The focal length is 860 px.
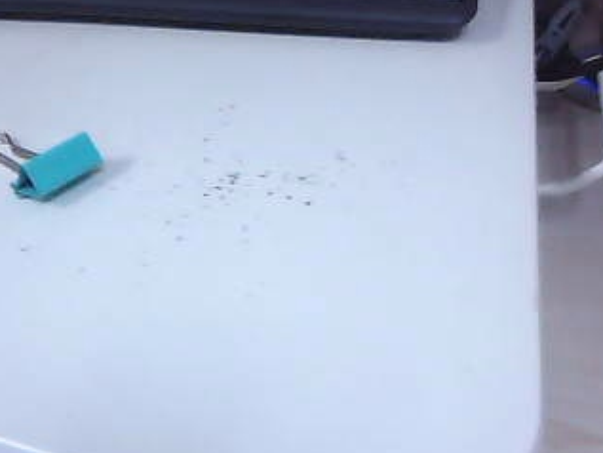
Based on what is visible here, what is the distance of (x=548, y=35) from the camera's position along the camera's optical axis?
40.0 centimetres

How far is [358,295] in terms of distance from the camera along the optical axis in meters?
0.240

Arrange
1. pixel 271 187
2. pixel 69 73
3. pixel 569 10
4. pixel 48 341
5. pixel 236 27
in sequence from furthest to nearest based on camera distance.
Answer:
pixel 569 10 > pixel 236 27 > pixel 69 73 > pixel 271 187 > pixel 48 341

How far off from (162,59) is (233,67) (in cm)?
3.0

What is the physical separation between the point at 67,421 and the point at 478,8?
24.1cm

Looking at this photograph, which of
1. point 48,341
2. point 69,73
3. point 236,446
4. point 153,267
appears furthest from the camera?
point 69,73

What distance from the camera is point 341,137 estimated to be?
1.000ft

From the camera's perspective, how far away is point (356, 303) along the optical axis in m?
0.237

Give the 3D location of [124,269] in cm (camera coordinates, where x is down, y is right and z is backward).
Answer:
(1.2, -5.1, -24.9)

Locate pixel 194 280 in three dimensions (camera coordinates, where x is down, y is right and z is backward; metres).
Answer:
(0.015, -0.030, -0.245)

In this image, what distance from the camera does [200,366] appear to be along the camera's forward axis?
0.219 meters

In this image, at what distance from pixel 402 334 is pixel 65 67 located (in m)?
0.195

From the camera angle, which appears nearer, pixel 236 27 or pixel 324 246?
pixel 324 246

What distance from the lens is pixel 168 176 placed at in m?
0.286

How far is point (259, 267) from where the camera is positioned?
24.9cm

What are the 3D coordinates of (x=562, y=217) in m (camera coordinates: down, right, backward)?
(-0.004, 0.107, -0.361)

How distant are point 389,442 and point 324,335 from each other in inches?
1.46

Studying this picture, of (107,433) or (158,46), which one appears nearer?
(107,433)

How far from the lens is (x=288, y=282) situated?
244 millimetres

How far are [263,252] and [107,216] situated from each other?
53 millimetres

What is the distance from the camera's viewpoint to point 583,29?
0.445 metres

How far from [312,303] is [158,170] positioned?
0.083m

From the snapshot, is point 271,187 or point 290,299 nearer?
point 290,299
